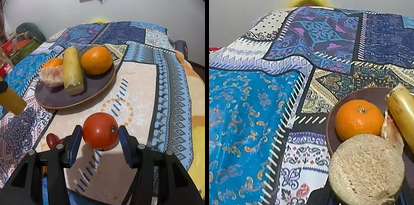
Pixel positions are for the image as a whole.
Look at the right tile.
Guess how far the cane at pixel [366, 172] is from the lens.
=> It's about 86 mm away.
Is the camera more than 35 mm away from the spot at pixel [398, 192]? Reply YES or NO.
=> YES
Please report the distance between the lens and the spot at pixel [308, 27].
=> Its depth is about 442 mm.
